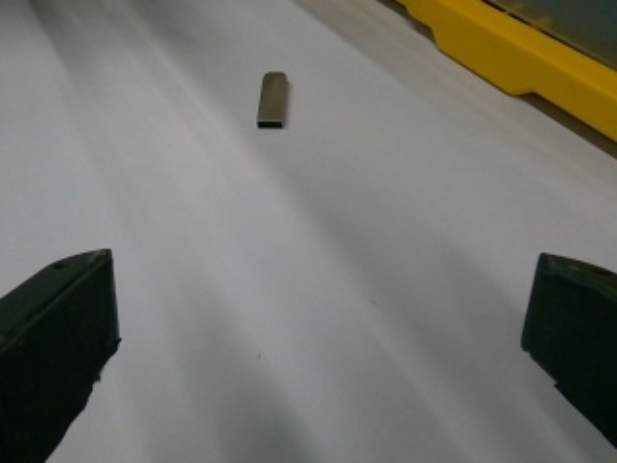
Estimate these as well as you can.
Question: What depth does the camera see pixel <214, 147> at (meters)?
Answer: Roughly 0.191 meters.

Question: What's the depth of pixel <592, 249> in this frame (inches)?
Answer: Roughly 6.3 inches.

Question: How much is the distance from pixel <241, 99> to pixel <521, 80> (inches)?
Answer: Roughly 5.2 inches.

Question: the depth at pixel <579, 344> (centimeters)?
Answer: Roughly 8.0 centimeters.

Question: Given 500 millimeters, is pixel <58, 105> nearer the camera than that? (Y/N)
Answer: Y.

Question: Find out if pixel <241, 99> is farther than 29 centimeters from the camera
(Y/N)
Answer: N.

